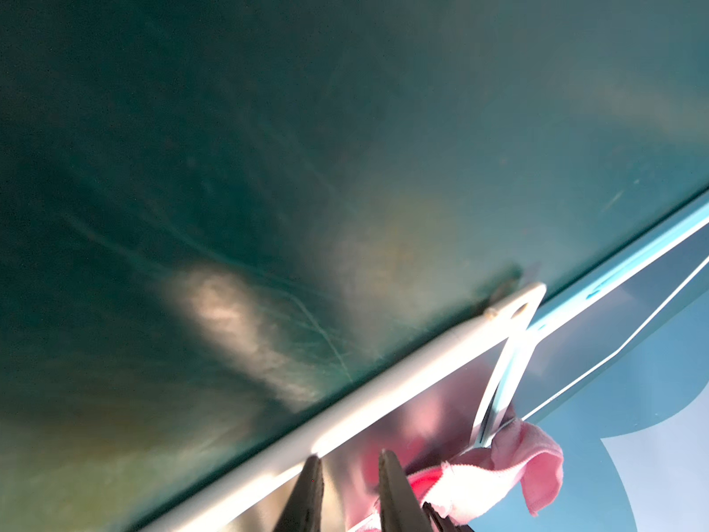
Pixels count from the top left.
<question>I need to know which is nearer the camera, the spot at (485, 459) or the spot at (218, 475).</question>
<answer>In this photo, of the spot at (485, 459) and the spot at (218, 475), the one closer to the camera is the spot at (218, 475).</answer>
<question>What is the depth value of the spot at (663, 408)?</question>
<answer>From the look of it, the spot at (663, 408) is 474 millimetres from the camera.</answer>
<question>I need the actual distance from the spot at (218, 475) to the spot at (450, 377), not the on-screen one.</question>
<answer>The distance separating the spot at (218, 475) and the spot at (450, 377) is roughly 84 millimetres.</answer>
